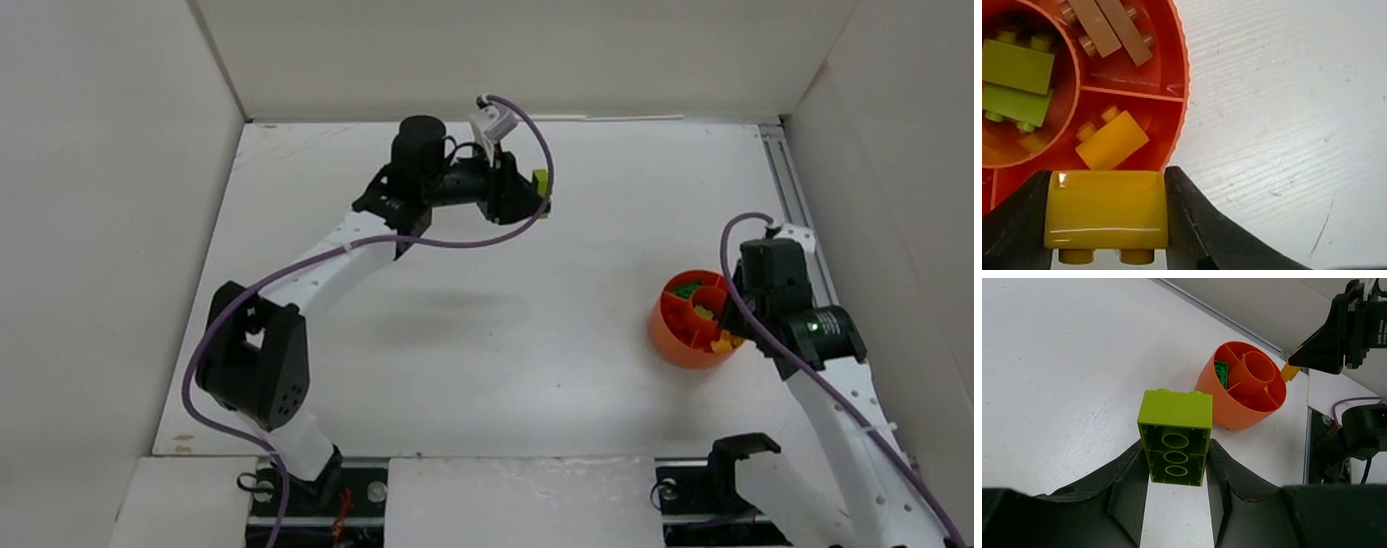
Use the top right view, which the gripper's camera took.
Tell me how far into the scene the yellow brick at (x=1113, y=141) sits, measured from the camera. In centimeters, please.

23.9cm.

